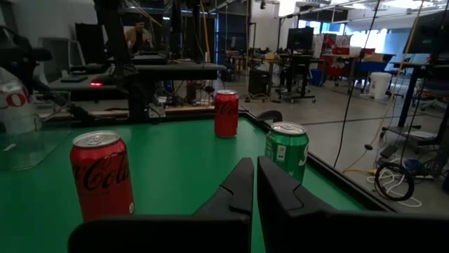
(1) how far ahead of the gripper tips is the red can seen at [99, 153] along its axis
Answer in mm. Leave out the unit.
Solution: 136
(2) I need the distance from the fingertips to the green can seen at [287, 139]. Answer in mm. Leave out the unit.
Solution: 236
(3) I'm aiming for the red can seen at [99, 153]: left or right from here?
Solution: left
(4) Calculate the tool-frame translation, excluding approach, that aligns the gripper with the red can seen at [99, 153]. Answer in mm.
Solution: left by 155 / down by 62
